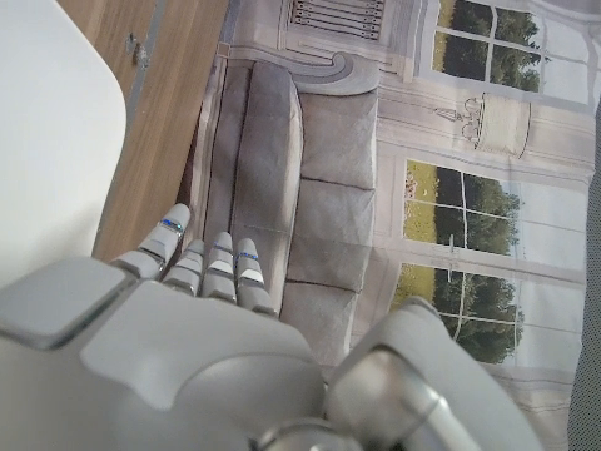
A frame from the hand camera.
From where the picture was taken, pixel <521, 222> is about 25.6 inches away.
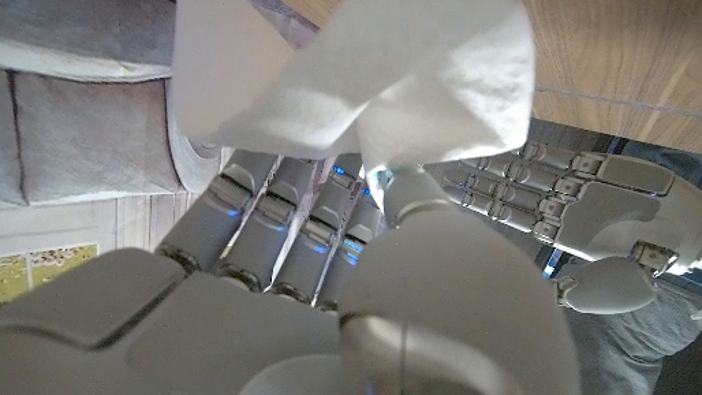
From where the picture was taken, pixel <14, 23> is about 13.0 inches away.
